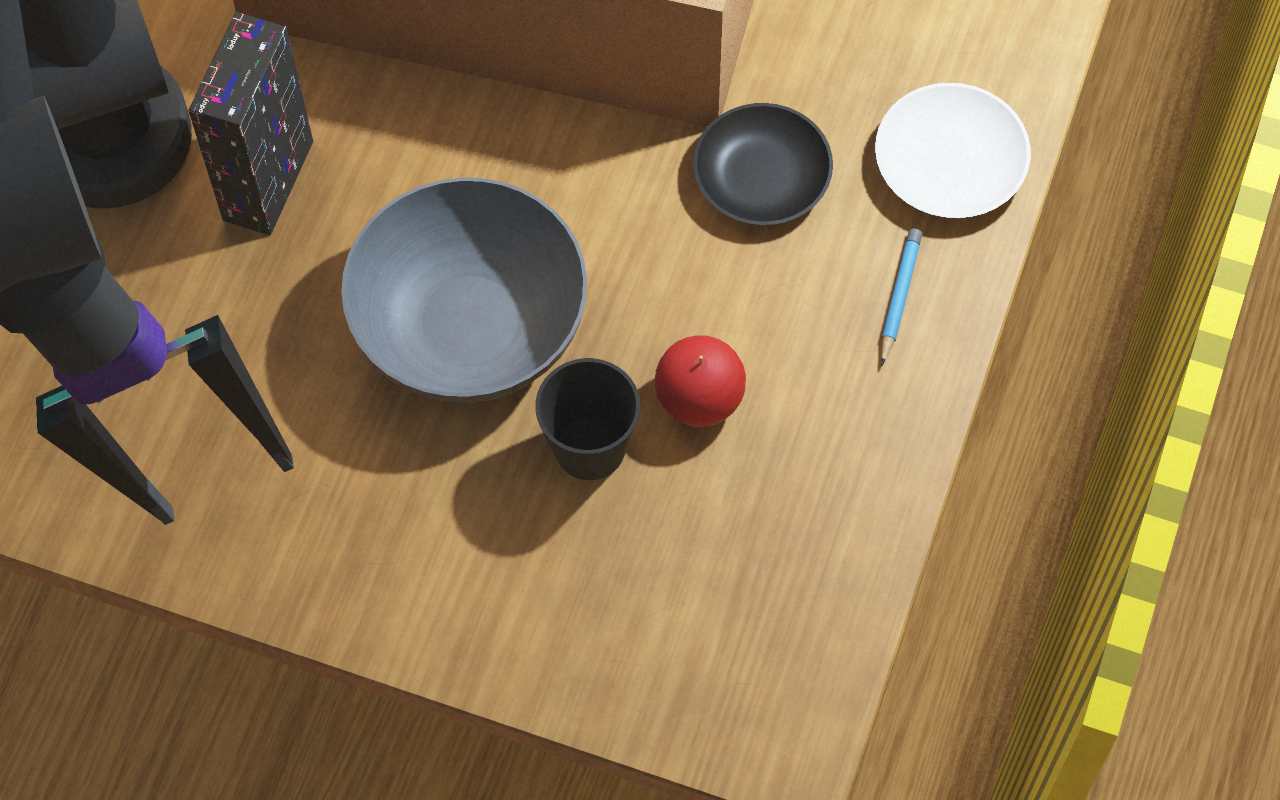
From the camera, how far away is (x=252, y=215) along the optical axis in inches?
80.90

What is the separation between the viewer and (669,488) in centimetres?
198.7

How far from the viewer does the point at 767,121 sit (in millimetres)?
2105

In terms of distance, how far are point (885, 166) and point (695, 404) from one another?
268 mm

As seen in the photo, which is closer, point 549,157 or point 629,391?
point 629,391

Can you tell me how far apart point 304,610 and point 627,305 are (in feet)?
1.127

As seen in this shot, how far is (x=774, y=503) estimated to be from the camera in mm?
1982

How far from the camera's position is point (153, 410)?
6.616ft

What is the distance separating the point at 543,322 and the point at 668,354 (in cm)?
11.4

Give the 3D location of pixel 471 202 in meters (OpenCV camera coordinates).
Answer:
(-0.130, -0.152, 2.045)

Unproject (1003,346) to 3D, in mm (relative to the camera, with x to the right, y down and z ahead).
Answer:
(420, -62, 3070)

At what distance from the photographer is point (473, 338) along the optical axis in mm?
2035

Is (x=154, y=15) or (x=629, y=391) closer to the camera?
(x=629, y=391)

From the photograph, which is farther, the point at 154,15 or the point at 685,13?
the point at 154,15

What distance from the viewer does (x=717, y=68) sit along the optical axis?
203.4cm

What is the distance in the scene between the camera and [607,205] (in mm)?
2087

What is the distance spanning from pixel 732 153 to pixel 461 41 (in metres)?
0.231
